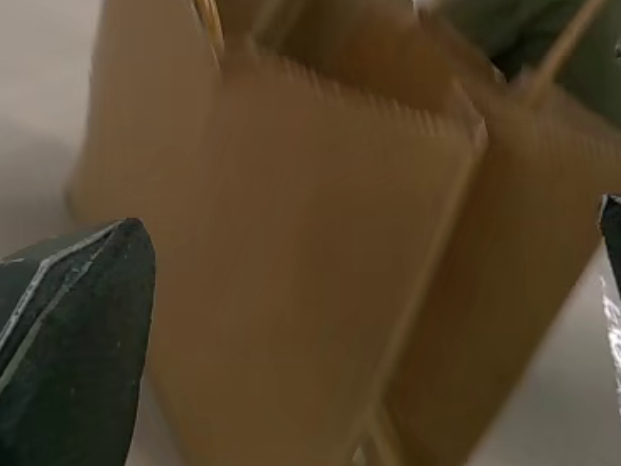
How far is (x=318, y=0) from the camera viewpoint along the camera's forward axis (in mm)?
222

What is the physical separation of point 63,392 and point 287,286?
95 mm

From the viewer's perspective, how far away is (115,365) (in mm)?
83

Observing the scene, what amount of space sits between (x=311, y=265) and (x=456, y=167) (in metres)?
0.042

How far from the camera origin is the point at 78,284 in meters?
0.073

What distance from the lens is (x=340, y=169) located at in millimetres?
145

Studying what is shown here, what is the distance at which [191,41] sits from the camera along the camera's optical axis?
0.173 meters

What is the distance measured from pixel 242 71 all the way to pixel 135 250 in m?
0.076

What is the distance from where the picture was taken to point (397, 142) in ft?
0.450

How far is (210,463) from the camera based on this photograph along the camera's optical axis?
203 mm

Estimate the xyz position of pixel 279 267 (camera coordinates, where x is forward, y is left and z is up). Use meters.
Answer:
(0.162, 0.007, -0.008)

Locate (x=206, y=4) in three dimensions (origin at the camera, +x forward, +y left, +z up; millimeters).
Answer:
(168, 26, 59)

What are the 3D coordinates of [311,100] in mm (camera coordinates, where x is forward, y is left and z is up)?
(145, -1, 29)

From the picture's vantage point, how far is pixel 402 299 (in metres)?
0.148

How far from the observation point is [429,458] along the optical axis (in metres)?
0.216
